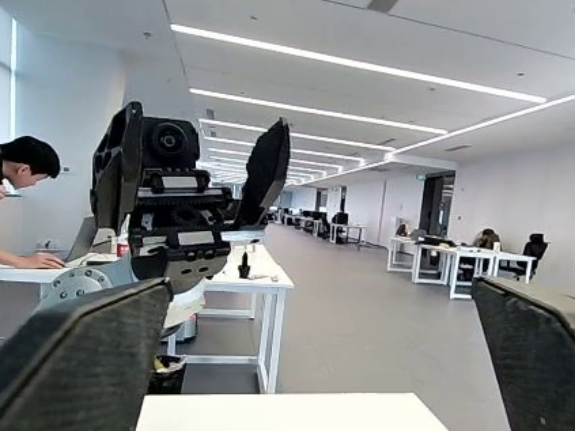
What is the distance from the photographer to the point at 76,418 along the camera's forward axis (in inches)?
2.54

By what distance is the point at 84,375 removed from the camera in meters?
0.067

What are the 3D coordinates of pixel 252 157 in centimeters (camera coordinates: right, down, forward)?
(-2.0, -3.3, 24.2)

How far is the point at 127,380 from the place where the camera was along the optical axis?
80 mm

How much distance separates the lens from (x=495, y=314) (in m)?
0.084

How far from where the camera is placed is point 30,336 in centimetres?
6.5

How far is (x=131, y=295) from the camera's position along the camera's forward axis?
84mm

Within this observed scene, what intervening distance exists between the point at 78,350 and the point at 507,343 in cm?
7.9

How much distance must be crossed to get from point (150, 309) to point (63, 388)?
29 mm

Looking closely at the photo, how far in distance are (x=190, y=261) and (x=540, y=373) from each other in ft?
0.703

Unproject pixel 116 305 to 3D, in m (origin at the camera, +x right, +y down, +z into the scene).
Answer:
(-0.032, 0.017, 0.078)

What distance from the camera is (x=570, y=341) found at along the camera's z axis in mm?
59

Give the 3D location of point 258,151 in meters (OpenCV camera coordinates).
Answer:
(-0.015, -0.035, 0.234)

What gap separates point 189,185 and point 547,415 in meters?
0.237

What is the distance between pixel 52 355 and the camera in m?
0.062

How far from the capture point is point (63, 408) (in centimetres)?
6.2
